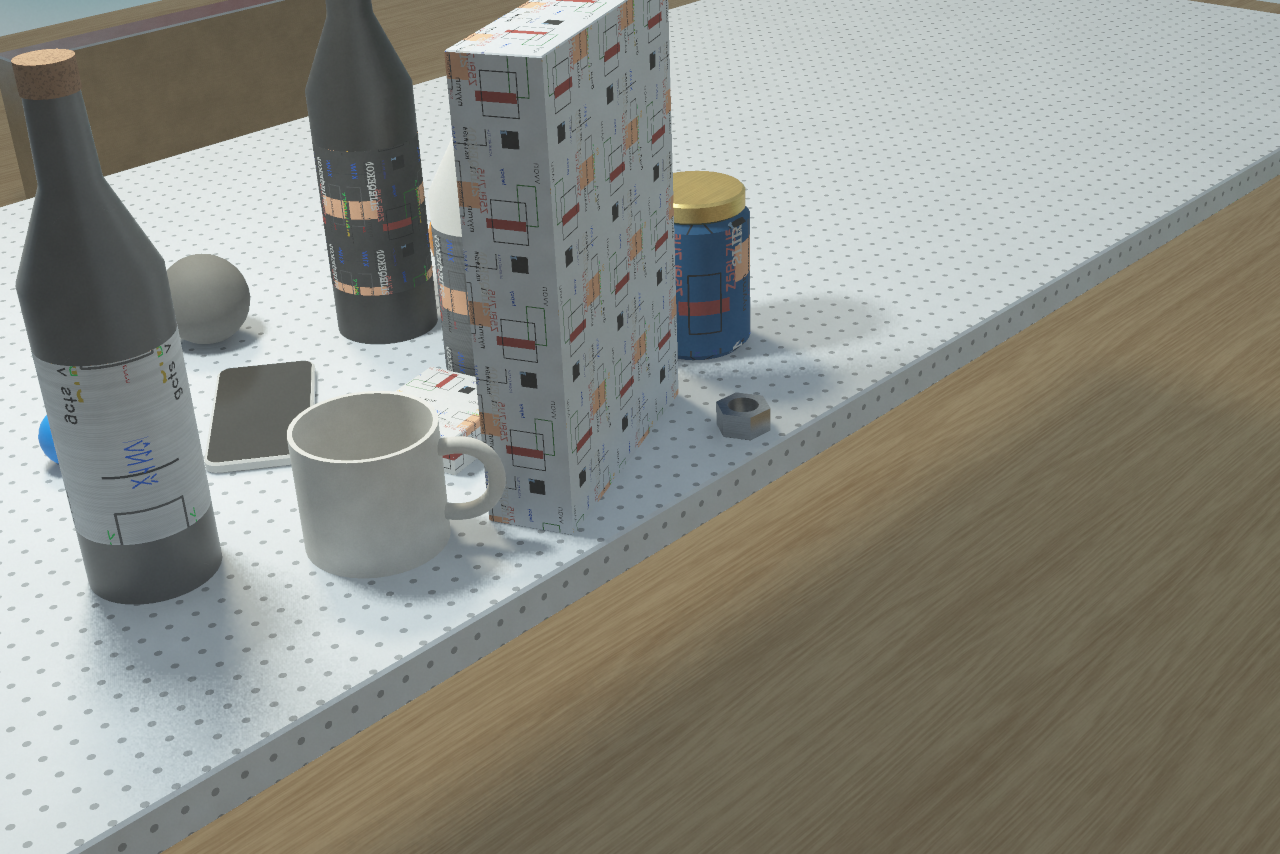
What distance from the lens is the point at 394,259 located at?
1.139m

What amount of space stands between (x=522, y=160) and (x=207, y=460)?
1.076ft

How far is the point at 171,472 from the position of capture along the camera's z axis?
85.4cm

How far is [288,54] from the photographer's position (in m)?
3.800

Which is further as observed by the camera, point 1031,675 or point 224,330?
point 1031,675

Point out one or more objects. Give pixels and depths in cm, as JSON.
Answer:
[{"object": "phone", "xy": [257, 415], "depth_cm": 105.7}, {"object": "jar", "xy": [711, 264], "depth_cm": 108.5}]

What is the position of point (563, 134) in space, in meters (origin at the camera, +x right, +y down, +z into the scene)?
(-0.041, -0.155, 0.827)

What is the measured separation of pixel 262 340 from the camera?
46.51 inches

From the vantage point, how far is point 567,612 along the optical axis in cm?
223.5

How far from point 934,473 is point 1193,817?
2.701 ft

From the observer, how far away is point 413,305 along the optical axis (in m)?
1.163

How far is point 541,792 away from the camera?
6.254ft

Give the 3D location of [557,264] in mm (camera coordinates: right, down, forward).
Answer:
(-45, -88, 844)

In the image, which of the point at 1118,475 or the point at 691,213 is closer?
the point at 691,213

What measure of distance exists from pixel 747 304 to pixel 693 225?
0.082 m

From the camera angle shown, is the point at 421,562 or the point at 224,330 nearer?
the point at 421,562

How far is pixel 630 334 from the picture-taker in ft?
3.183

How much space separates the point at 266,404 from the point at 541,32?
371mm
